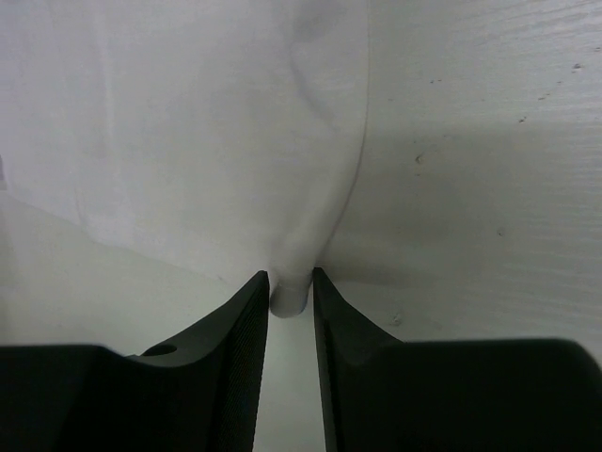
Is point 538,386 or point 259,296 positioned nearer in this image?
point 538,386

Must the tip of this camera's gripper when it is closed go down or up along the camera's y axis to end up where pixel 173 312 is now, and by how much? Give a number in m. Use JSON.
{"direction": "down", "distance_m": 0.028}

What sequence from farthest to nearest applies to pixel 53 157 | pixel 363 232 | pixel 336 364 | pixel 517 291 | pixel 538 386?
pixel 53 157
pixel 363 232
pixel 517 291
pixel 336 364
pixel 538 386

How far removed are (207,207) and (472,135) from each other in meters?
0.116

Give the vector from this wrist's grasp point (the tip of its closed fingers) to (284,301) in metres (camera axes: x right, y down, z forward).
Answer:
(-0.003, 0.013, 0.014)

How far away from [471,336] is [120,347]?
0.229 metres

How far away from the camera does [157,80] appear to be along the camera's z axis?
16.4 cm

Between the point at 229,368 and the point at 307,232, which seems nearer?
the point at 229,368

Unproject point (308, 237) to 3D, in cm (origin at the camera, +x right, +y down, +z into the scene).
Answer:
(0.2, 0.3, 15.0)

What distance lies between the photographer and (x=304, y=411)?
0.182 m

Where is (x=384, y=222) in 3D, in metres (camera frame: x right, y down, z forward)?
(0.029, -0.002, 0.131)

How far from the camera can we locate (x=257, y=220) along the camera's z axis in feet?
0.526

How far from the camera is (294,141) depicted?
140mm

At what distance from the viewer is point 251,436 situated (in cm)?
10.7

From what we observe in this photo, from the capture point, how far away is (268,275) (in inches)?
6.47

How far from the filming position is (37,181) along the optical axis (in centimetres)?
24.5

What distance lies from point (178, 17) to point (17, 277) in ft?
0.918

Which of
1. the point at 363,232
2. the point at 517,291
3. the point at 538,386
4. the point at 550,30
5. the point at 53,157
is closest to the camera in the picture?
the point at 538,386

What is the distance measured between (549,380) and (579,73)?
9.5cm

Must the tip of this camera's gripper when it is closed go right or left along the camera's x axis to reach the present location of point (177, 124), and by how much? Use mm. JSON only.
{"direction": "left", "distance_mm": 52}

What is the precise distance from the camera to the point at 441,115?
0.367 ft

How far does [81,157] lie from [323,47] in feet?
0.530

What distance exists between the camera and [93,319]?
0.264 meters

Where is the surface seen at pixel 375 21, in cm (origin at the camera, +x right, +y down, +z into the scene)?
(2.3, -6.4, 11.3)

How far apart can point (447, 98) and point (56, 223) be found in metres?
0.255

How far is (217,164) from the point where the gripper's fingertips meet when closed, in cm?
5.9

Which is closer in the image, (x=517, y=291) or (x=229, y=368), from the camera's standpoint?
(x=229, y=368)
